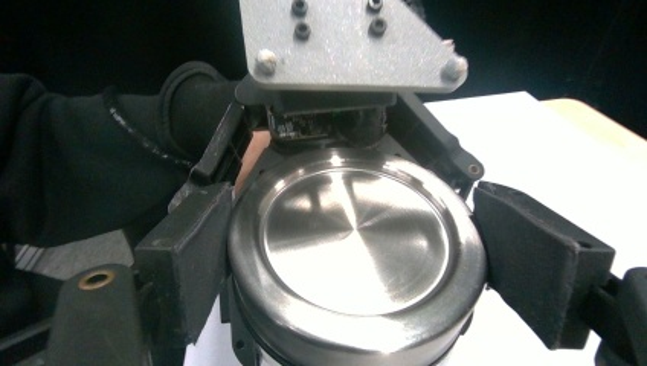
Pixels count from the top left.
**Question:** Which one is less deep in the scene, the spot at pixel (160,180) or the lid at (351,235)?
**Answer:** lid at (351,235)

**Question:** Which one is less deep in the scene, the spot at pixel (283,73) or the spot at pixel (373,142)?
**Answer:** spot at pixel (283,73)

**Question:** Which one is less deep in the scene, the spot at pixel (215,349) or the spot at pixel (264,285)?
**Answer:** spot at pixel (264,285)

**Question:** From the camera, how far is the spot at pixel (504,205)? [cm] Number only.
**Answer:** 8.2

